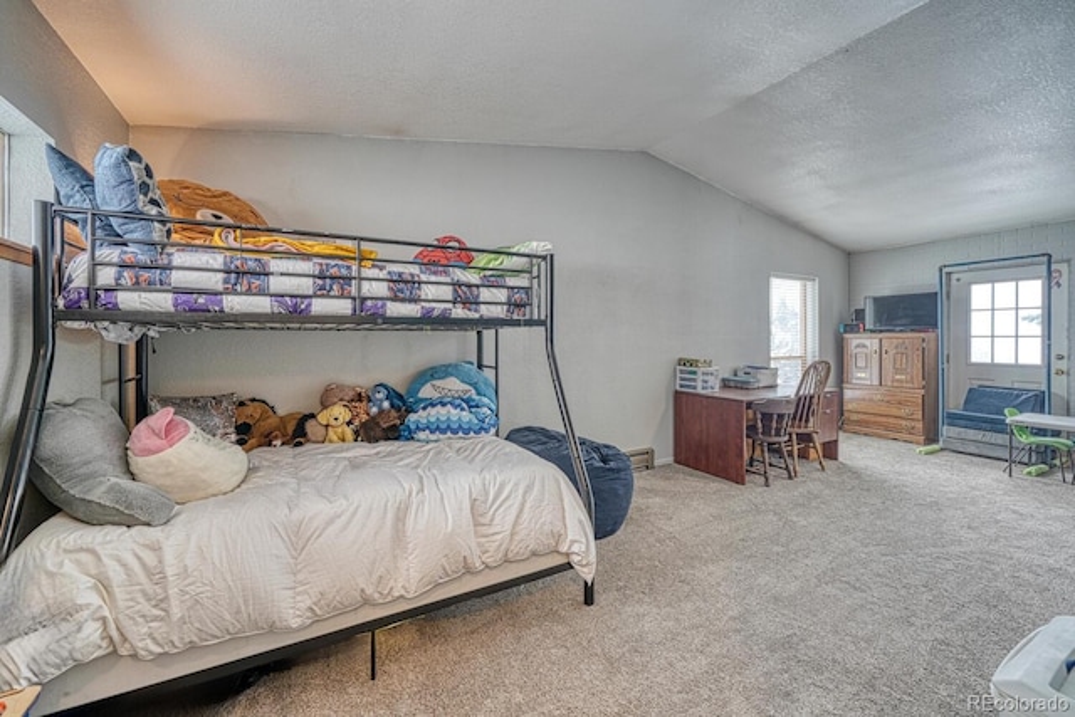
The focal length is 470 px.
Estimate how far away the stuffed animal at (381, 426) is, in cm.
276.6
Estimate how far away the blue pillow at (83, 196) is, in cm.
159.3
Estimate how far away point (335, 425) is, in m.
2.686
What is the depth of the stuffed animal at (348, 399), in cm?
281.1
